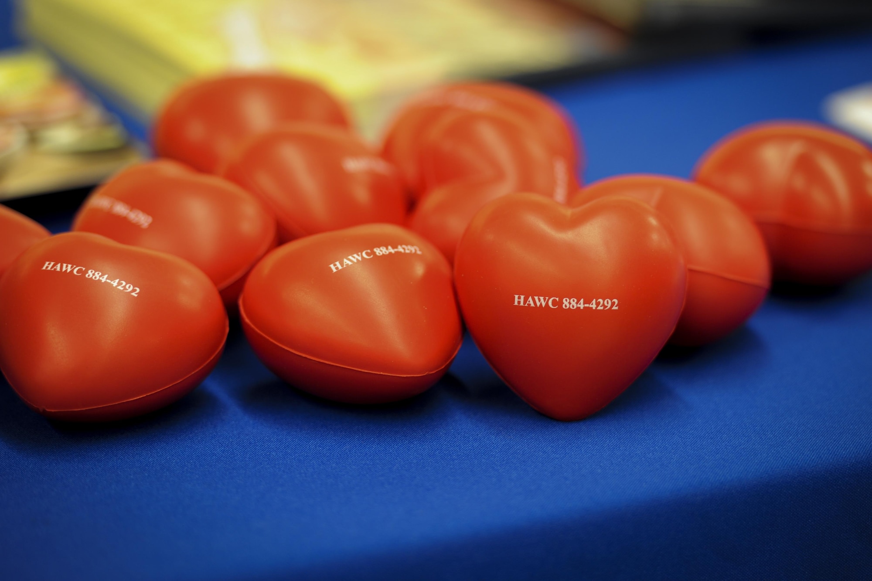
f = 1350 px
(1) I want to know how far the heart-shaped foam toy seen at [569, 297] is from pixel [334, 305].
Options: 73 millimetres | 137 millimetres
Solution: 73 millimetres
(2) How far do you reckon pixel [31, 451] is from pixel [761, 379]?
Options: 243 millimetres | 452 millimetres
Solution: 243 millimetres
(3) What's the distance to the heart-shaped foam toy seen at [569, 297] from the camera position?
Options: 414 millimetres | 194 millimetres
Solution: 414 millimetres
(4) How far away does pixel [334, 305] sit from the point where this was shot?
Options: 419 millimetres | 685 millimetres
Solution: 419 millimetres
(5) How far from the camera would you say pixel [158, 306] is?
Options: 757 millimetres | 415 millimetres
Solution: 415 millimetres
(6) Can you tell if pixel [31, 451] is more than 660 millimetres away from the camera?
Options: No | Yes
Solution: No
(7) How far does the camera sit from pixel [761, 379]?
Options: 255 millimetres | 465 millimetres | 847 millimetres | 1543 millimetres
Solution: 465 millimetres
